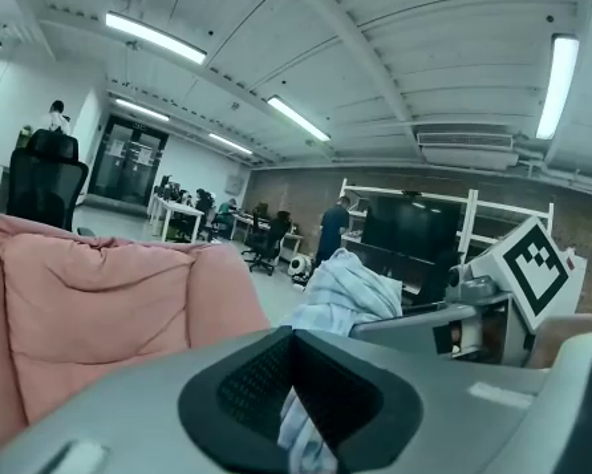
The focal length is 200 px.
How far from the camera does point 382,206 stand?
2866 millimetres

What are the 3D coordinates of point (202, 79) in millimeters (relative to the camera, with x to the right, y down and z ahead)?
(-1422, -2422, 2403)

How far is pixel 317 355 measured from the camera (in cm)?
8.3

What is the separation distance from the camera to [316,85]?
2413 millimetres

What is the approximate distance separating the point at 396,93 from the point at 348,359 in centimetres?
291.7

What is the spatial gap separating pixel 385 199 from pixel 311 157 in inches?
96.10

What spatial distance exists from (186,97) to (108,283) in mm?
4604

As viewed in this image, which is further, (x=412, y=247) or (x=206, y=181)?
(x=206, y=181)

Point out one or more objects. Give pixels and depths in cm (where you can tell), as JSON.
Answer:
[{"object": "person", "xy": [333, 226], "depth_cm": 265.0}, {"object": "seat", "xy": [65, 308]}]

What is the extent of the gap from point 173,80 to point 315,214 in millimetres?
3937

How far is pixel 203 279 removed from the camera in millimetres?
439

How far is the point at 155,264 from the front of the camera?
1.185 ft

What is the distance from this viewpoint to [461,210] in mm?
2177

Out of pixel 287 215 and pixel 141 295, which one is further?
pixel 287 215

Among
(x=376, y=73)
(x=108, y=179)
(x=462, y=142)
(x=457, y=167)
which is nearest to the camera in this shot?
(x=376, y=73)

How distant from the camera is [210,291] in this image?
430 millimetres

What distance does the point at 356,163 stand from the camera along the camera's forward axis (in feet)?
13.199

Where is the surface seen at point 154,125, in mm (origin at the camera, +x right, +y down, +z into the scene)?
(-3459, -2733, 3893)
